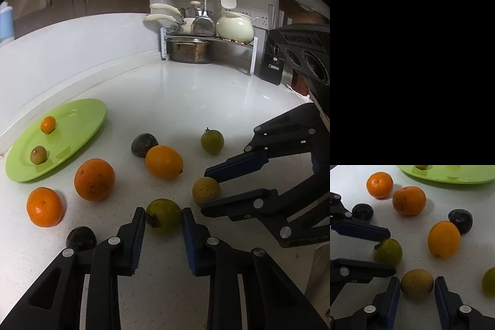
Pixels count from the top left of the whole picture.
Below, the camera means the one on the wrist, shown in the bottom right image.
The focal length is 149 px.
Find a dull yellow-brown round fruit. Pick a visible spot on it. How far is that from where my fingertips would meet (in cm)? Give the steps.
Where the fingertips would meet: pixel (418, 281), depth ≈ 12.9 cm
Dull yellow-brown round fruit: pixel (416, 283), depth ≈ 10.9 cm
Forward = object depth − fingertip depth = 10.9 − 12.9 = -2.0 cm
Right of the fingertips ≈ -0.1 cm
Down from the fingertips ≈ -0.4 cm
Straight-line distance = √(forward² + right² + down²) = √((-2.0)² + (-0.1)² + (-0.4)²) = 2.0 cm
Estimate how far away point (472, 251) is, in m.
0.15
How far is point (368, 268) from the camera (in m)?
0.11
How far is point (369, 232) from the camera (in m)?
0.13
